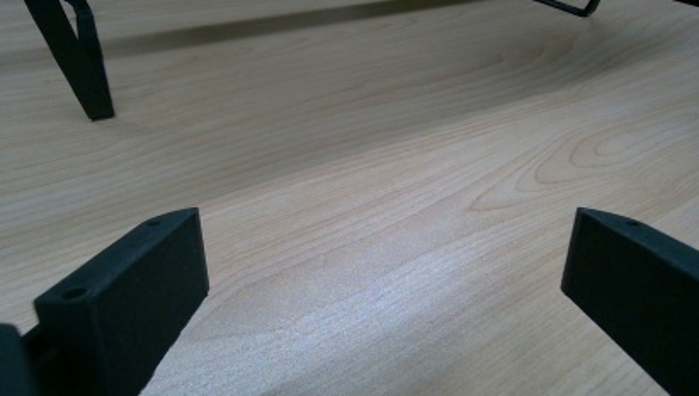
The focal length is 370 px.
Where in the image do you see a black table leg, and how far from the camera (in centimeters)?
[77,53], 24.0 centimeters

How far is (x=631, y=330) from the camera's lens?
0.076 metres

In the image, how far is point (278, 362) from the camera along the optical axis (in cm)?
15.4

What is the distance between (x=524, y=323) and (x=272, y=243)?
132 millimetres

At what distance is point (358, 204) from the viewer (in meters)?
0.224

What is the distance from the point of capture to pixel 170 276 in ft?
0.254

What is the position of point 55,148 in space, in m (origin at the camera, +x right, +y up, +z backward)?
(-0.194, 0.033, -0.240)

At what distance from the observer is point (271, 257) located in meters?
0.193

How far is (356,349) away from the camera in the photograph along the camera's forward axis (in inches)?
6.35

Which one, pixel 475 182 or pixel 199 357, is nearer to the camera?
pixel 199 357

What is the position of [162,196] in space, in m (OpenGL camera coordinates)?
(-0.111, 0.001, -0.218)

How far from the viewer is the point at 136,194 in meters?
0.217

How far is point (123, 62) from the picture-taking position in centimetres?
33.3

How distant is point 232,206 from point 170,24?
12.01 inches

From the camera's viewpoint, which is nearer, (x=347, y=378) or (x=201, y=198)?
(x=347, y=378)

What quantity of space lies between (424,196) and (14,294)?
21.6 cm

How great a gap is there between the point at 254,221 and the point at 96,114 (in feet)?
0.521

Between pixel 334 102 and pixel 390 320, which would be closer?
pixel 390 320
